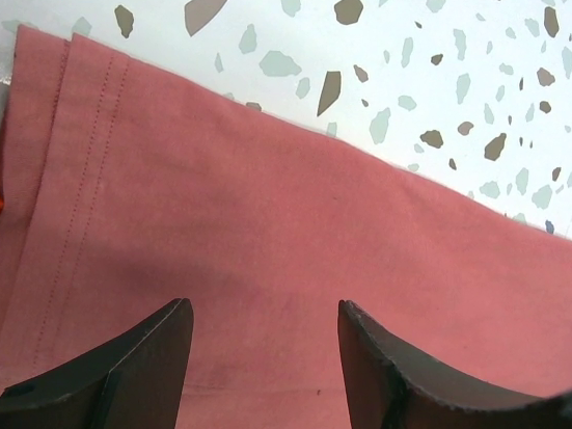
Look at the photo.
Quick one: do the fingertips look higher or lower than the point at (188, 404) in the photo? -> higher
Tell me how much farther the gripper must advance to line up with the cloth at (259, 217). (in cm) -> 6.8 centimetres
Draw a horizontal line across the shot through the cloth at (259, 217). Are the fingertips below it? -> yes
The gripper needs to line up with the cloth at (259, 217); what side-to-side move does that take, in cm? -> 0.5 centimetres left
